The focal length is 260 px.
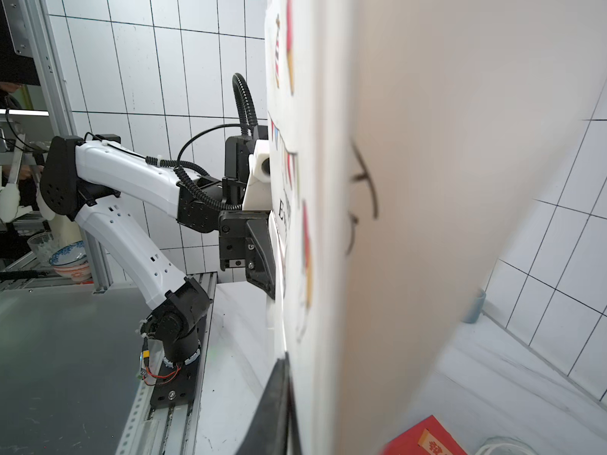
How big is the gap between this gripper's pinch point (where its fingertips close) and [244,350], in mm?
493

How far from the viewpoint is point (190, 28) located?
55.3 cm

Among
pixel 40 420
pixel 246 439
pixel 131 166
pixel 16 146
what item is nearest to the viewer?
pixel 246 439

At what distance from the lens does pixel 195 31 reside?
0.557m

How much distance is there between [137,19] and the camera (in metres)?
0.525

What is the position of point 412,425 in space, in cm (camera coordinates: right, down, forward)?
(17.6, 29.9, 41.4)

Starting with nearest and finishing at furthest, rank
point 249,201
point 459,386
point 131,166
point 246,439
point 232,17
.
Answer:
point 246,439
point 249,201
point 131,166
point 459,386
point 232,17

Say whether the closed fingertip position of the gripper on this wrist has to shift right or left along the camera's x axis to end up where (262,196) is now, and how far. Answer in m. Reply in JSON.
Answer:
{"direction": "left", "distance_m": 0.042}

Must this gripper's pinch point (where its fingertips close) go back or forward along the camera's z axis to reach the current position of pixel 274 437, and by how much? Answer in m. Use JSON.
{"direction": "back", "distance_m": 0.035}

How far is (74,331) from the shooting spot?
54.9cm

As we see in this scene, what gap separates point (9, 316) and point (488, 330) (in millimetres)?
1122

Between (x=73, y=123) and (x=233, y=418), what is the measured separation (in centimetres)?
66.2

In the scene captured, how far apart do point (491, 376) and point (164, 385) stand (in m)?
0.616

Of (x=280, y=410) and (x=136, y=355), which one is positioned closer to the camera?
(x=280, y=410)

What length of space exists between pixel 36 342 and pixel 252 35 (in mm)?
772

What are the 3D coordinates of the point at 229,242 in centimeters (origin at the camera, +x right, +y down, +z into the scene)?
(-7.9, 1.5, 27.0)

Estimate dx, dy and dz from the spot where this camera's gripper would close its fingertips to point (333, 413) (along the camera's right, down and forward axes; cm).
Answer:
(0.8, -0.8, -3.3)

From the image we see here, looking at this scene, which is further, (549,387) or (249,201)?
(549,387)

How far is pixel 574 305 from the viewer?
1.695 feet

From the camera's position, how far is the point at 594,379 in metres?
0.495

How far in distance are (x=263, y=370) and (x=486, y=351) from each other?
48.1cm

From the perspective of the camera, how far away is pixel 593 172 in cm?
48.2

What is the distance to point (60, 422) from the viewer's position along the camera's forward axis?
38.7 centimetres

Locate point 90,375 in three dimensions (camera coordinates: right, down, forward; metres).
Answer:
(-0.389, 0.252, 0.460)

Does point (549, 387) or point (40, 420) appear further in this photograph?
point (549, 387)

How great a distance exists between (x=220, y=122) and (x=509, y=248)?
2.530 feet

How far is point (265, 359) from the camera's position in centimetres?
51.5
